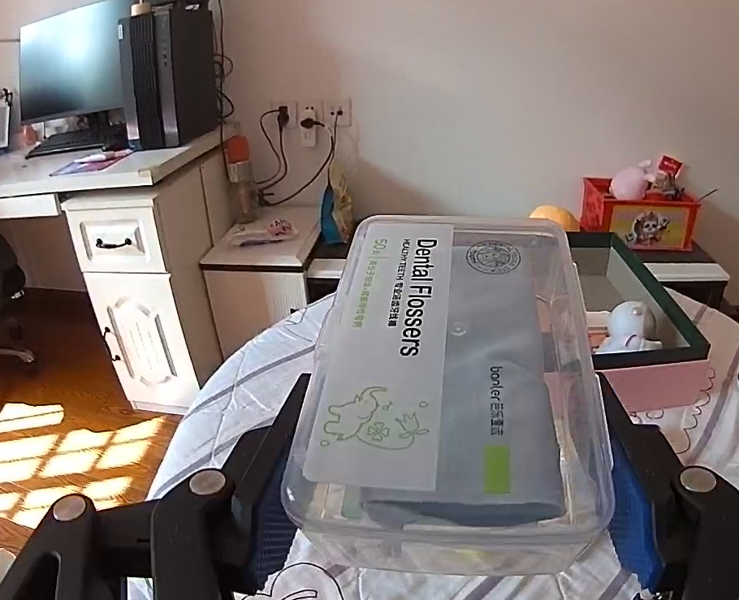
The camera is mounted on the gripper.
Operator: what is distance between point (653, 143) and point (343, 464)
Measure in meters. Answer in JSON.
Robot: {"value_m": 1.634}
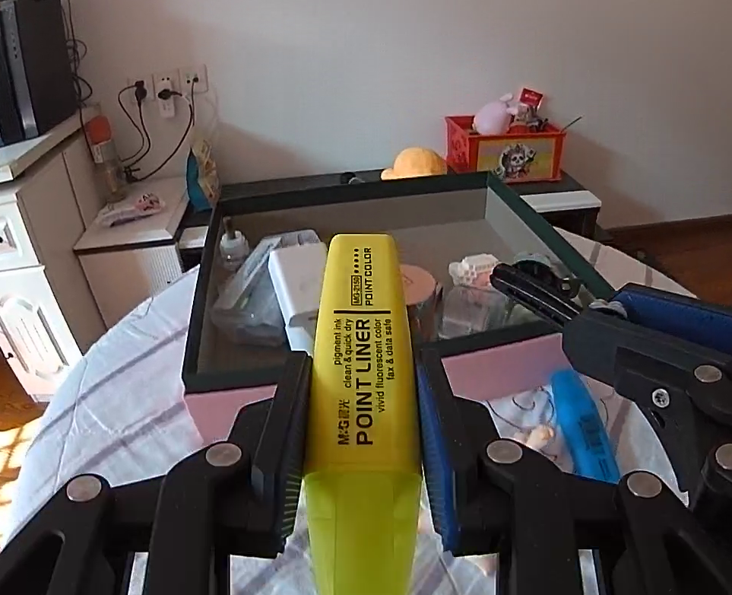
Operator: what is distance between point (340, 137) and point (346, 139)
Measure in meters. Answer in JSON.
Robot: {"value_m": 0.023}
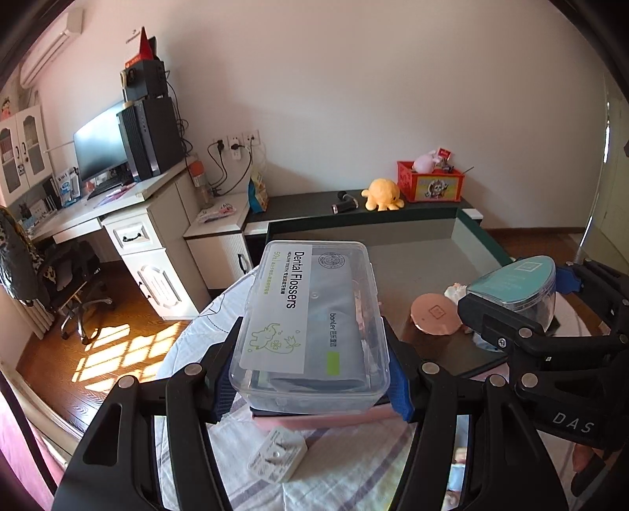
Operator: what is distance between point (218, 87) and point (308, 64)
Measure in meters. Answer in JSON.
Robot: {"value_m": 0.460}
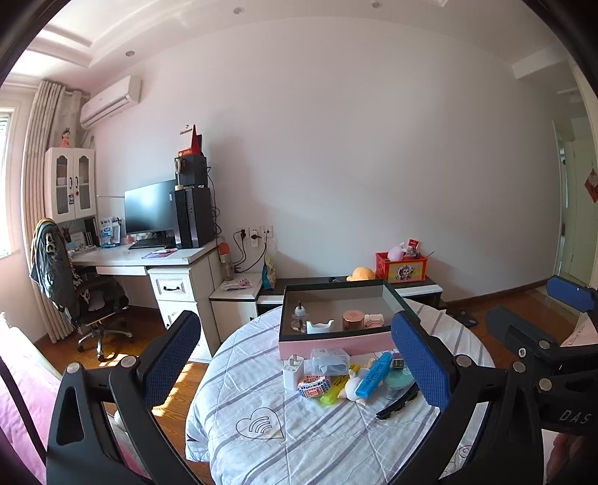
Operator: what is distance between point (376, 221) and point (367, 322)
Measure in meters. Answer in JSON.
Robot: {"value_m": 1.215}
